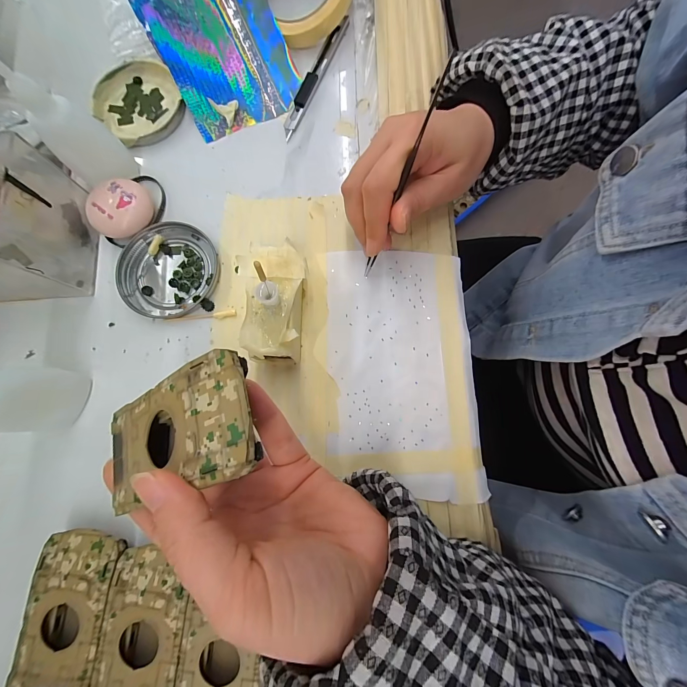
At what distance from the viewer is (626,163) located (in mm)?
191

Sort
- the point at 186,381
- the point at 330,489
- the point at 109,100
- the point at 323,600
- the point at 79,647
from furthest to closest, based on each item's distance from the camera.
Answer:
1. the point at 109,100
2. the point at 79,647
3. the point at 330,489
4. the point at 186,381
5. the point at 323,600

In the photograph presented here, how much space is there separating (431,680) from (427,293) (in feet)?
0.683

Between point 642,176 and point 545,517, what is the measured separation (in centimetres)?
25.4

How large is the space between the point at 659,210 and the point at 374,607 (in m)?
0.237

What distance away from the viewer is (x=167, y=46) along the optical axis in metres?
0.262

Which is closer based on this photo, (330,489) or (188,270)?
(330,489)

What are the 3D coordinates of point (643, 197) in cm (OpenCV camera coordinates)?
(16.9, -8.2, 17.1)

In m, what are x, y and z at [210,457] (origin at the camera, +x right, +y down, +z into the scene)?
(-0.049, 0.042, 0.112)

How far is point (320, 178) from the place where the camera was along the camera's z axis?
0.259 m

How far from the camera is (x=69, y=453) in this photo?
22.1 centimetres

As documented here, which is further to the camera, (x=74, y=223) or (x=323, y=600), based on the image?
(x=74, y=223)

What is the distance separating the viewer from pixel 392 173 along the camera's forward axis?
177 mm

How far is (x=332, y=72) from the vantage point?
0.276m

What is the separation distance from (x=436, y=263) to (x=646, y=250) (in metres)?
0.121

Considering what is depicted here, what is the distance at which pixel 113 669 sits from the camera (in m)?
0.182

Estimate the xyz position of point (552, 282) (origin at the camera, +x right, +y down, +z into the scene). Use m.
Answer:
(0.163, -0.048, 0.236)

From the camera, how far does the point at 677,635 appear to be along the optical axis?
13.0cm

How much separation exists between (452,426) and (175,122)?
0.347m

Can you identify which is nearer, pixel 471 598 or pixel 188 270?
pixel 471 598

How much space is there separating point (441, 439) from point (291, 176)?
0.246m

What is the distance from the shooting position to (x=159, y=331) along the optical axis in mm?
240

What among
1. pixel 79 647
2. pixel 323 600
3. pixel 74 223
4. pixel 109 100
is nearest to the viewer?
pixel 323 600
